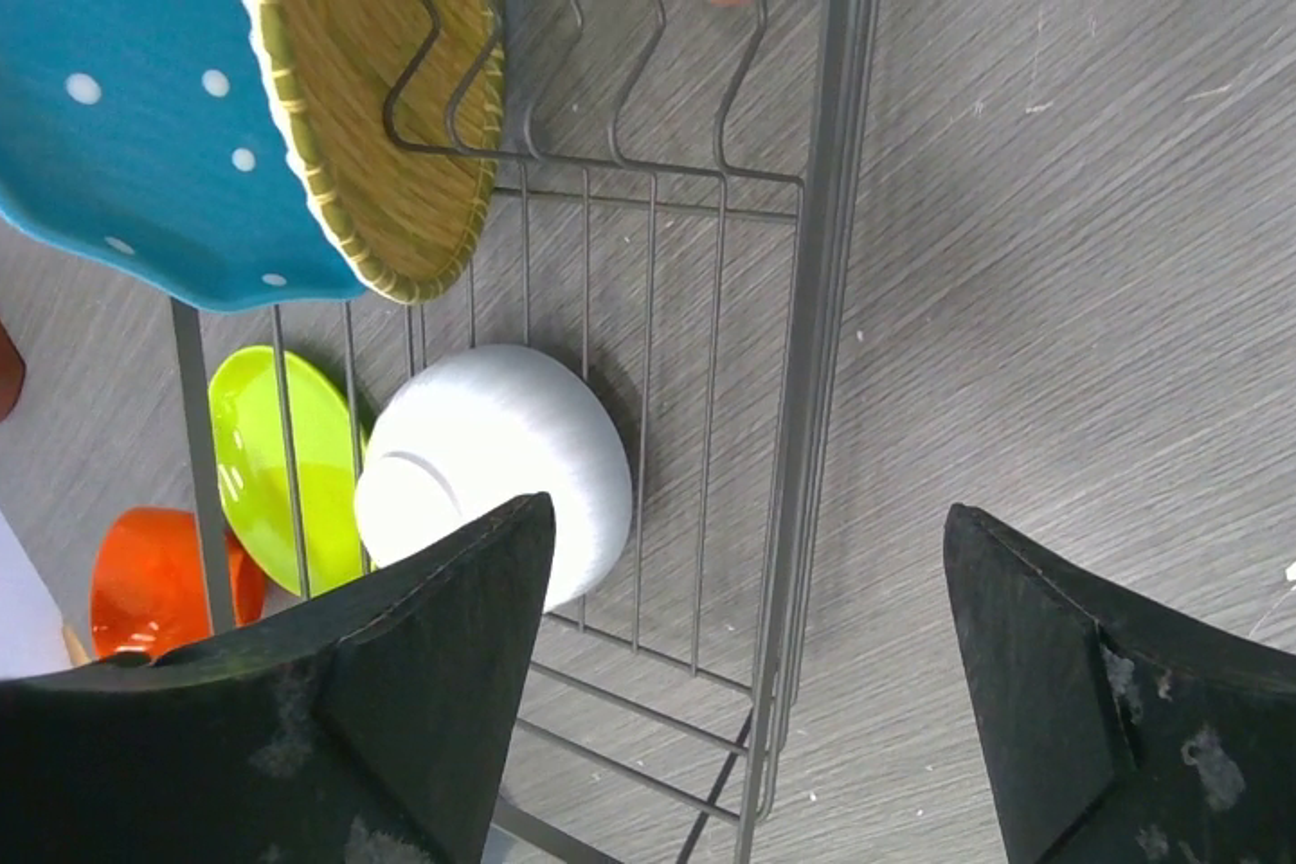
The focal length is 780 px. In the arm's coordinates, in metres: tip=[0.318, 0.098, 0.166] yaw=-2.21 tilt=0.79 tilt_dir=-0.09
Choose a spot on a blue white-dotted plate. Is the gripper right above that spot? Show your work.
Blue white-dotted plate: pixel (141, 175)
Spot straight below the gripper: (948, 394)
Gap right in the image ~ -0.207 m
Gap up in the image ~ 0.073 m
Image right, in the arm's axes = (cos(yaw), sin(yaw)) = (cos(-2.21), sin(-2.21)) = (-0.597, -0.803)
Image up, in the arm's axes = (-sin(yaw), cos(yaw)) = (0.803, -0.597)
Move = gap right * image right + gap up * image up = -0.207 * (-0.597, -0.803) + 0.073 * (0.803, -0.597) = (0.182, 0.123) m
Target = tip + move = (0.318, 0.098) + (0.182, 0.123) = (0.500, 0.221) m
Length of the move = sqrt(0.182**2 + 0.123**2) = 0.220 m
Lined up (within 0.02 m)? 0.220 >= 0.02, so no
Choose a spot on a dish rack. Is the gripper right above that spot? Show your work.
Dish rack: pixel (576, 189)
Spot straight below the gripper: (948, 394)
Gap right in the image ~ -0.160 m
Gap up in the image ~ 0.075 m
Image right, in the arm's axes = (cos(yaw), sin(yaw)) = (cos(-2.21), sin(-2.21)) = (-0.597, -0.803)
Image up, in the arm's axes = (-sin(yaw), cos(yaw)) = (0.803, -0.597)
Move = gap right * image right + gap up * image up = -0.160 * (-0.597, -0.803) + 0.075 * (0.803, -0.597) = (0.156, 0.084) m
Target = tip + move = (0.318, 0.098) + (0.156, 0.084) = (0.474, 0.182) m
Length of the move = sqrt(0.156**2 + 0.084**2) = 0.177 m
Lined up (within 0.02 m)? 0.177 >= 0.02, so no
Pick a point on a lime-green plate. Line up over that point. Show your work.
Lime-green plate: pixel (242, 387)
Spot straight below the gripper: (948, 394)
Gap right in the image ~ -0.401 m
Gap up in the image ~ -0.027 m
Image right, in the arm's axes = (cos(yaw), sin(yaw)) = (cos(-2.21), sin(-2.21)) = (-0.597, -0.803)
Image up, in the arm's axes = (-sin(yaw), cos(yaw)) = (0.803, -0.597)
Move = gap right * image right + gap up * image up = -0.401 * (-0.597, -0.803) + (-0.027) * (0.803, -0.597) = (0.218, 0.338) m
Target = tip + move = (0.318, 0.098) + (0.218, 0.338) = (0.536, 0.436) m
Length of the move = sqrt(0.218**2 + 0.338**2) = 0.402 m
Lined up before the move (within 0.02 m)? 0.402 >= 0.02, so no
